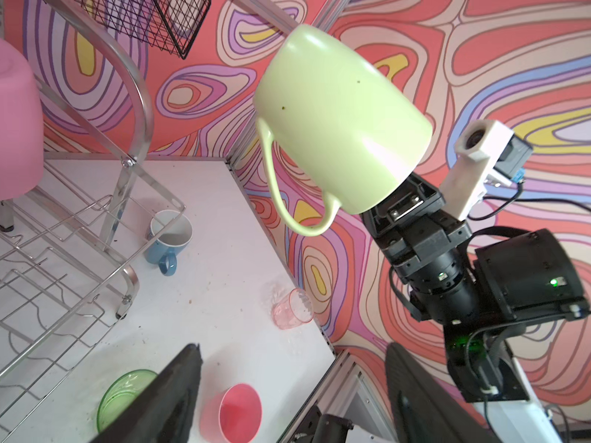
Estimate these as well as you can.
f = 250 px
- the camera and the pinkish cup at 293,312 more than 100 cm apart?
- No.
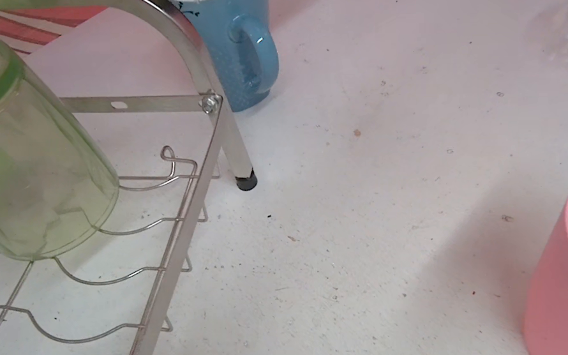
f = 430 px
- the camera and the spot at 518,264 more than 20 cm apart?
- Yes.
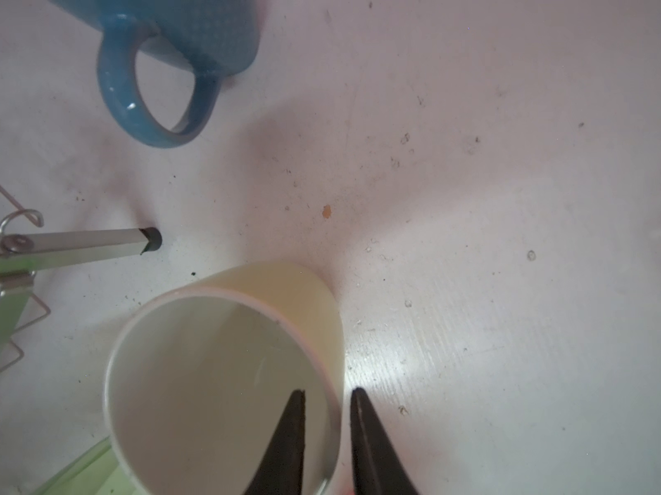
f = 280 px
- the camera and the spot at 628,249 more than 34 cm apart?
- No.
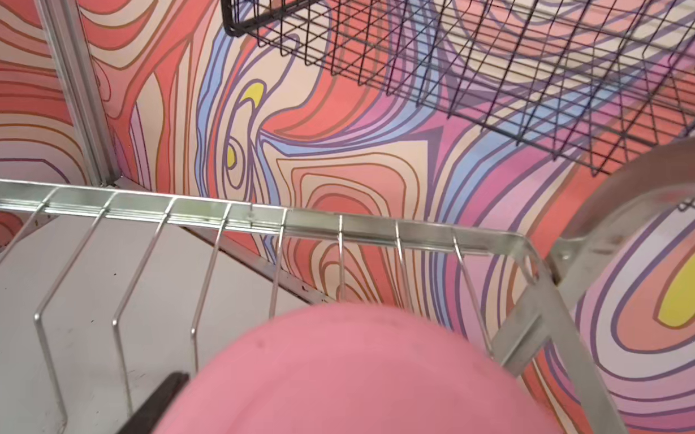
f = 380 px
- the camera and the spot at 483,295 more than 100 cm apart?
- No.
